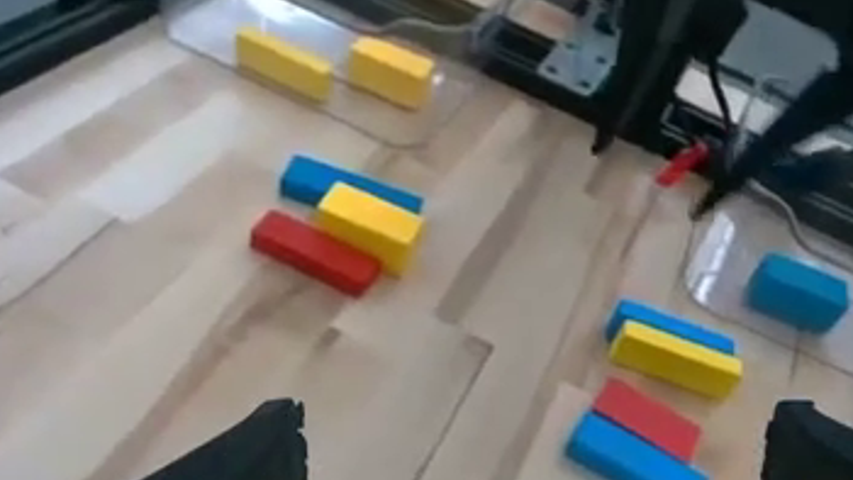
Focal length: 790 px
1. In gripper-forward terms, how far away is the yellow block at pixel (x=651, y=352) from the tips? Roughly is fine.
~34 centimeters.
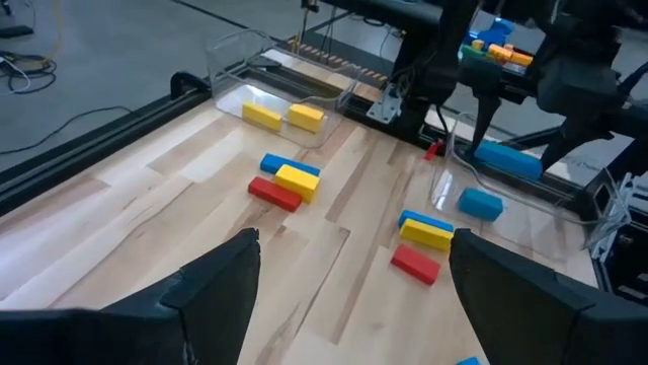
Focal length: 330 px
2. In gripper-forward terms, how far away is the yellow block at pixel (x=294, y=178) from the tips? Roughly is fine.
~35 centimeters.
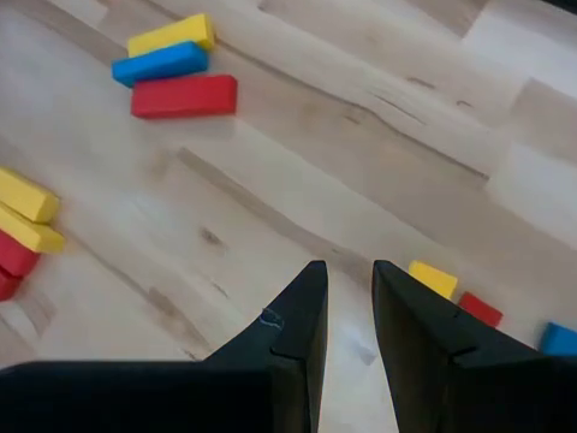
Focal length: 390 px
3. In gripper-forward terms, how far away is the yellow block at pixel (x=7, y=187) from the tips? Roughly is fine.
~24 centimeters.
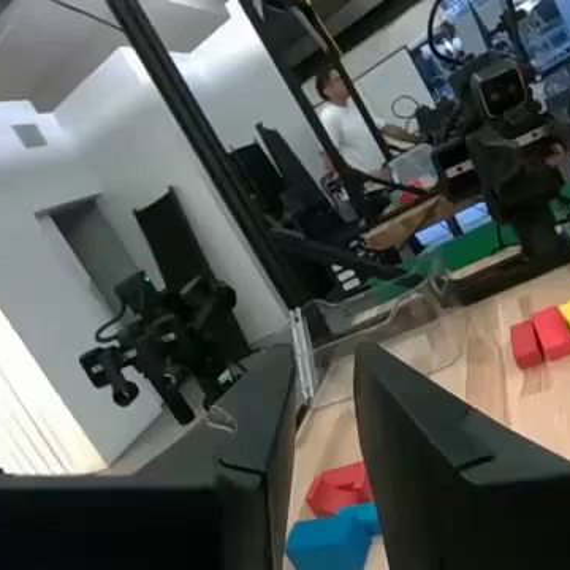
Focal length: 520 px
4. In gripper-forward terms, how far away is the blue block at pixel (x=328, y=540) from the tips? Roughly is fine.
~20 centimeters.
